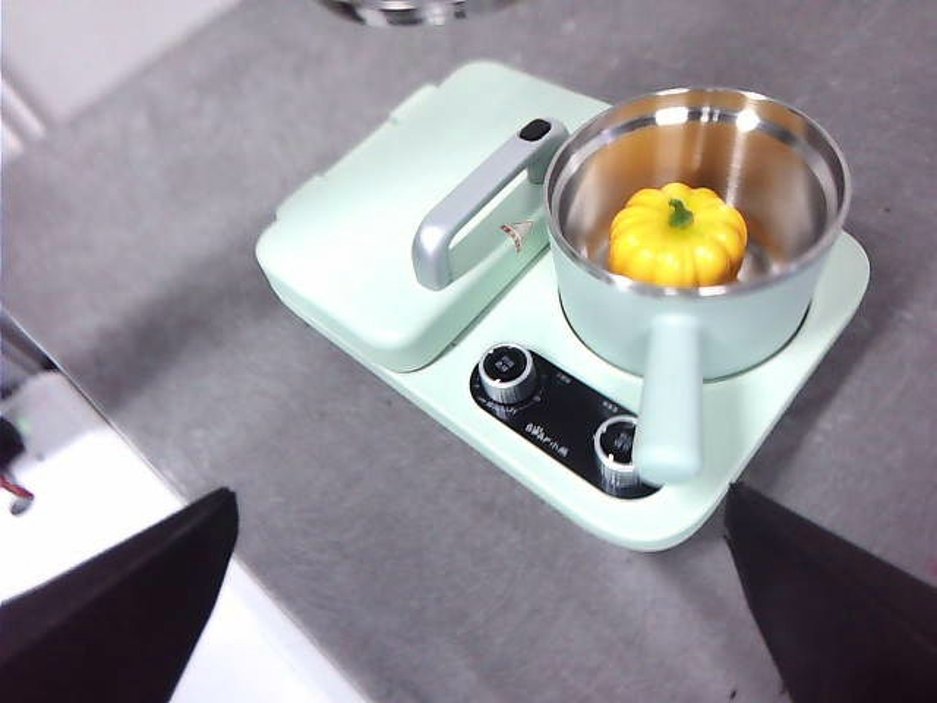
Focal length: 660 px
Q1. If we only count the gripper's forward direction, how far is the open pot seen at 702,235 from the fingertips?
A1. 27cm.

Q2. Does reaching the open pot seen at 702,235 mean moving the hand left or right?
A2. Right.

